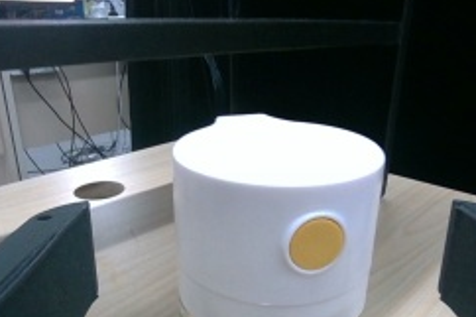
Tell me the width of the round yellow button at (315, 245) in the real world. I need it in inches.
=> 0.6 inches
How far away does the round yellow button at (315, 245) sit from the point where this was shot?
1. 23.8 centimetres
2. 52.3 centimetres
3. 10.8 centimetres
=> 3
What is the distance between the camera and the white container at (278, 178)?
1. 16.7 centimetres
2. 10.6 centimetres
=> 2
